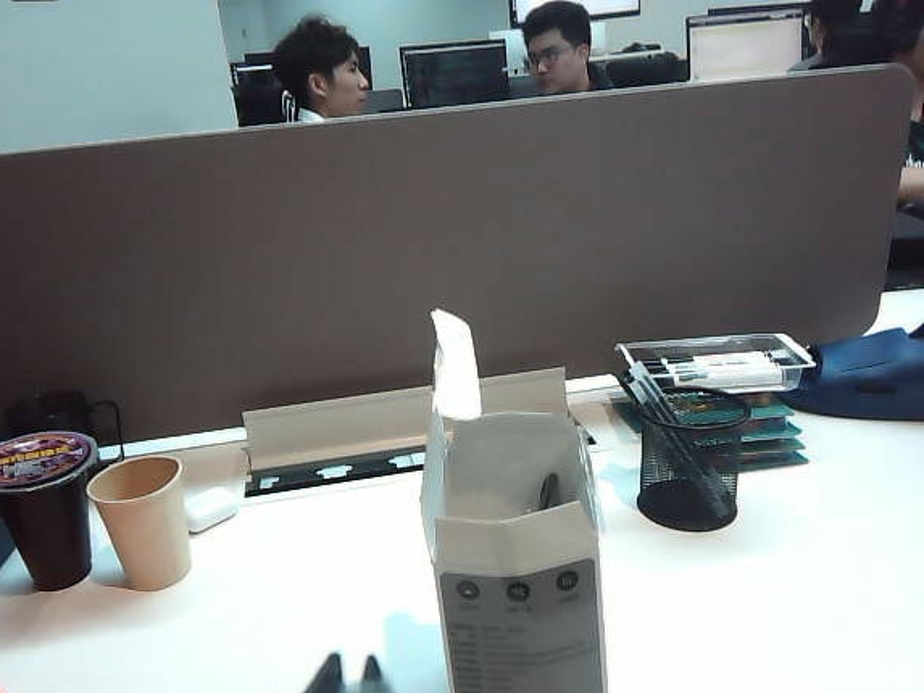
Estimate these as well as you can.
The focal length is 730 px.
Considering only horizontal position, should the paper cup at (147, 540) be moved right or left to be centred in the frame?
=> right
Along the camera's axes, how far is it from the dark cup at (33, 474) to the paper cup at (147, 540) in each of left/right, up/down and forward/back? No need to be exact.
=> 3 inches right; 2 inches down; 0 inches forward
